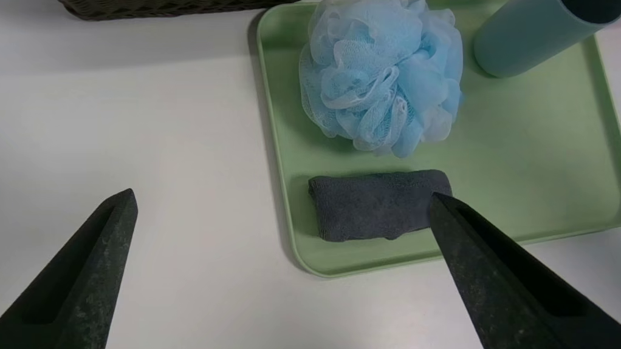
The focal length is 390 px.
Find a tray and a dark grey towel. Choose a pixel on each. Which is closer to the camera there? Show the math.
Tray: pixel (531, 156), depth ≈ 40.9 cm
Dark grey towel: pixel (372, 206), depth ≈ 32.2 cm
Depths: 32.2 < 40.9
Closer: dark grey towel
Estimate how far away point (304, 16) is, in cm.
39.1
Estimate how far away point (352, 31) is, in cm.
27.9
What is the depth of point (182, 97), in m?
0.368
